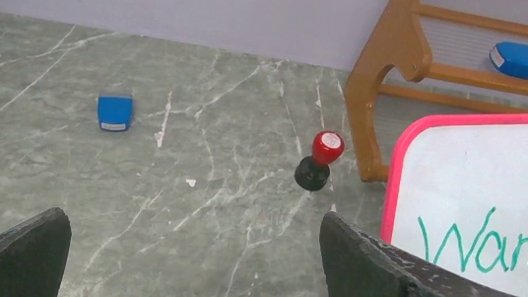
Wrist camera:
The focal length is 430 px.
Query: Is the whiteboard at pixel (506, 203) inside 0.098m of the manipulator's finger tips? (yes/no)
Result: No
